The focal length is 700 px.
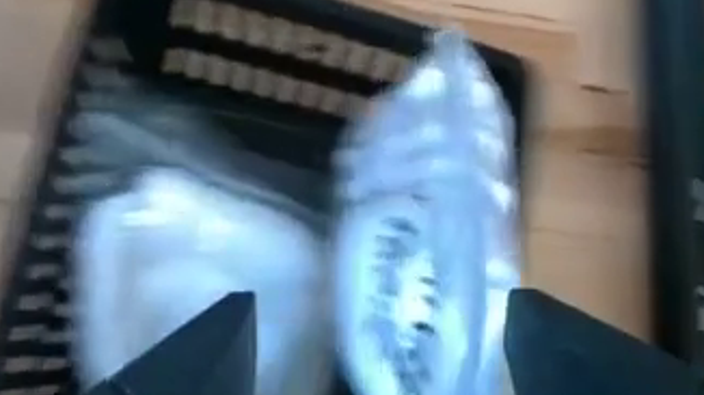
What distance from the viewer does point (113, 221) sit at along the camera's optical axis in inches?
6.22

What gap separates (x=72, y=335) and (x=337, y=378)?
71mm

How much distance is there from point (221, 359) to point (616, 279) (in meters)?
0.201

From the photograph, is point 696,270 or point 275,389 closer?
point 275,389

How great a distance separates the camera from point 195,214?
170 mm

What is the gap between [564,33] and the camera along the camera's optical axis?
272mm

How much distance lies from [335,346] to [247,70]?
0.081 metres

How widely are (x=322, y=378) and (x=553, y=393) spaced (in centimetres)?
10.6

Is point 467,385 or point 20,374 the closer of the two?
point 467,385

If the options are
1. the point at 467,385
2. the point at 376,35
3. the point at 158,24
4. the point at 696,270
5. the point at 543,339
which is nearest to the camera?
the point at 543,339

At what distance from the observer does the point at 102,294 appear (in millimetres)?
156

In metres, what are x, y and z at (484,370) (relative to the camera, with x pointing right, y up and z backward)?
(0.023, -0.030, -0.123)

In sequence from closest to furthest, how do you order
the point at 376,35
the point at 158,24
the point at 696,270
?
the point at 158,24
the point at 376,35
the point at 696,270

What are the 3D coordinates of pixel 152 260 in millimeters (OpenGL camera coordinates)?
(-46, -14, -159)

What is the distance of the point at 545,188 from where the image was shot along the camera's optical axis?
0.250 meters

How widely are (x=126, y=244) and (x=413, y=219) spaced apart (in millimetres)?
67

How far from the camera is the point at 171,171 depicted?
0.175 meters

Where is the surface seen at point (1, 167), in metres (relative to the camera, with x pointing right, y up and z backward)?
(-0.106, 0.009, -0.207)

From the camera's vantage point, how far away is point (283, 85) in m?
0.202

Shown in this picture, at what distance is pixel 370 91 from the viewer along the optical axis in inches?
8.28

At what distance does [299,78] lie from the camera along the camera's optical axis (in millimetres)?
203

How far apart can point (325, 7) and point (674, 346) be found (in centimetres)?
15.8

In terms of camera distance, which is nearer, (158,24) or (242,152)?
(158,24)
